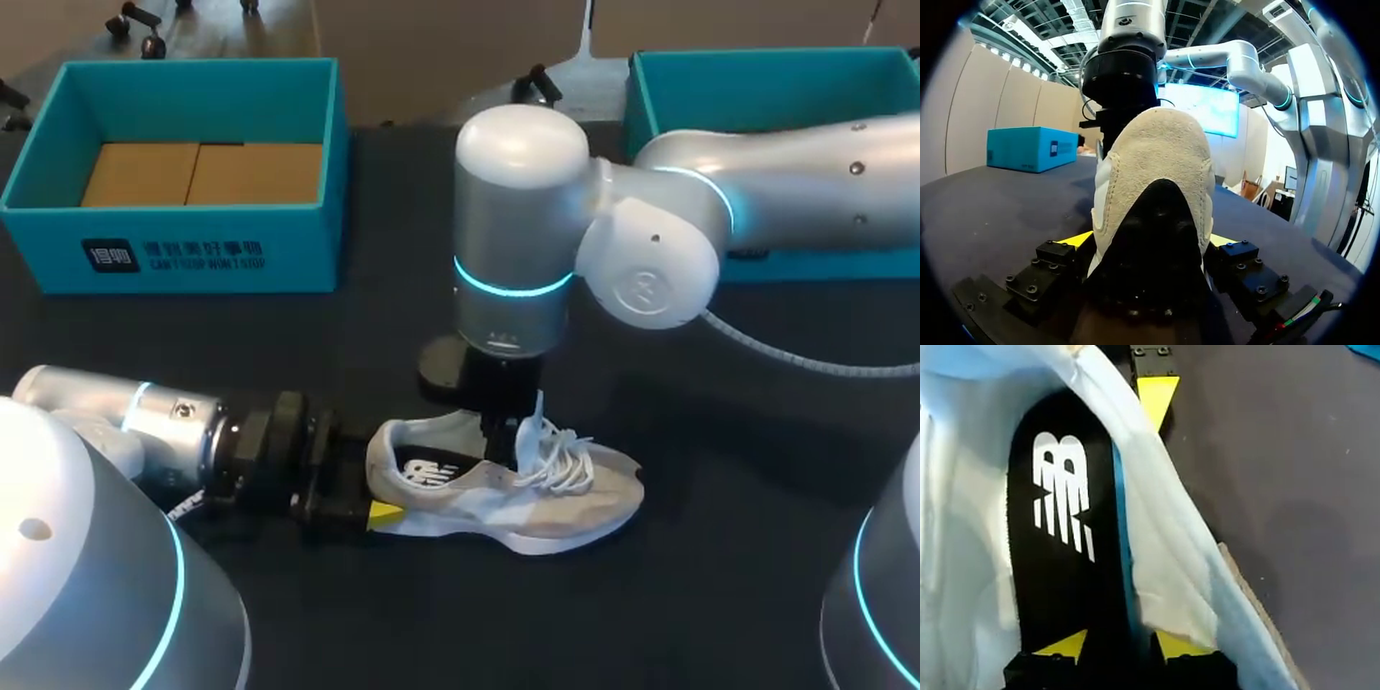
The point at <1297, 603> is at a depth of 136 millimeters.
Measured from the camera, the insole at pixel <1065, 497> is 102 millimeters away.
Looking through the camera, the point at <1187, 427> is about 148 millimeters away.
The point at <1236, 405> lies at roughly 149 millimeters from the camera.
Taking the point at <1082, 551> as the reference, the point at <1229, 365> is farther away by 51 millimeters.
